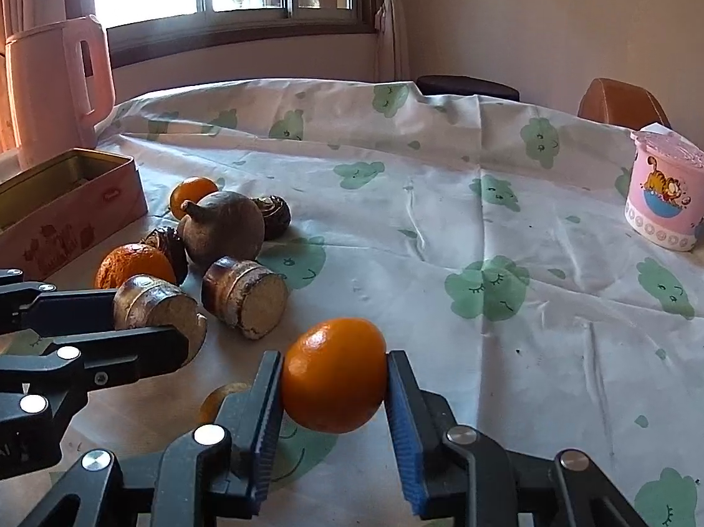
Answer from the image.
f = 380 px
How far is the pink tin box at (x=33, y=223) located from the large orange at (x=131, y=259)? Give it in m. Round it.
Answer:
approx 0.12 m
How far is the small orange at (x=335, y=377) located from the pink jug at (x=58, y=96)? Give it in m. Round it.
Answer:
approx 0.55 m
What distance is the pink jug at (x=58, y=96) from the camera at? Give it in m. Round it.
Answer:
That's 0.40 m.
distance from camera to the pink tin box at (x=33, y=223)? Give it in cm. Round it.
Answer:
About 21 cm.
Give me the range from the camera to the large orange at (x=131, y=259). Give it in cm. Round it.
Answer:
I'd say 17 cm.
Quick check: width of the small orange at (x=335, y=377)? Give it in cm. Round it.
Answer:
Just about 3 cm.
